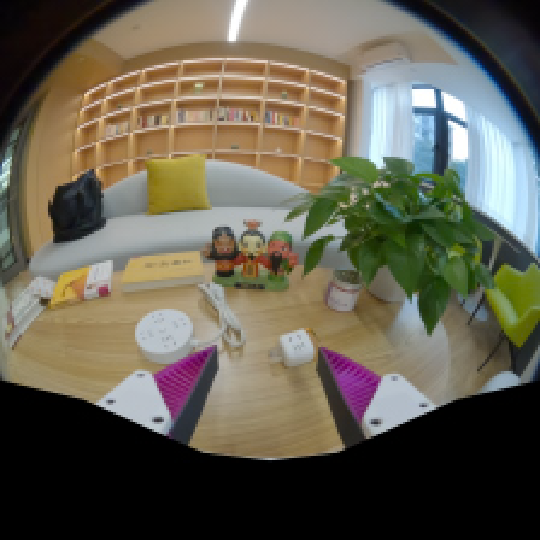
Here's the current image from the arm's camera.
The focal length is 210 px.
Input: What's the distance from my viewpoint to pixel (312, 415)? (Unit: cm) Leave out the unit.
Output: 22.2
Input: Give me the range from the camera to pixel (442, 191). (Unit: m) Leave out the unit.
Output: 0.280
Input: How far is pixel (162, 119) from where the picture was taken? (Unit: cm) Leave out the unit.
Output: 186.8
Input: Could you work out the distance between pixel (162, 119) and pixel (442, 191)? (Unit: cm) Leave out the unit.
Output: 290.2
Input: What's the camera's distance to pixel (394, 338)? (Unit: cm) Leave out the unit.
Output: 35.0
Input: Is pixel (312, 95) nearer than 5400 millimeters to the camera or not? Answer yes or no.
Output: yes
